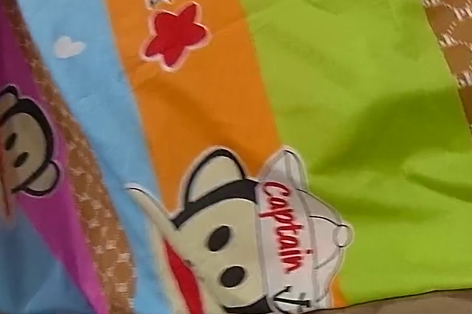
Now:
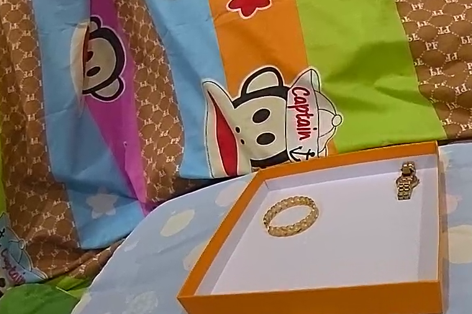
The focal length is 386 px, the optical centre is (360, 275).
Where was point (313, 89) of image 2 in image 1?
[295, 187]
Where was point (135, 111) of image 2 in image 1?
[75, 208]
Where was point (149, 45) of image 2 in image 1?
[69, 121]
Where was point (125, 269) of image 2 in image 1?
out of view
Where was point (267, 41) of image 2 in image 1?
[209, 107]
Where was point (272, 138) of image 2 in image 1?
[242, 274]
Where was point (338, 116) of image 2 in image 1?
[345, 229]
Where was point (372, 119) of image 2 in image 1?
[402, 236]
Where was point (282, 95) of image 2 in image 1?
[249, 196]
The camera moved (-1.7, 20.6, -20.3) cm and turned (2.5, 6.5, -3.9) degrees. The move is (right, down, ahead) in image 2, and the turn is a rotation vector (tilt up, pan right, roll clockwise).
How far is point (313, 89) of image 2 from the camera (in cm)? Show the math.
In image 1: (295, 187)
Lens distortion: too large to triangulate
Estimated depth ≈ 51.5 cm
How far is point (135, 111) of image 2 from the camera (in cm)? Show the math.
In image 1: (75, 208)
Lens distortion: too large to triangulate
Estimated depth ≈ 59.4 cm
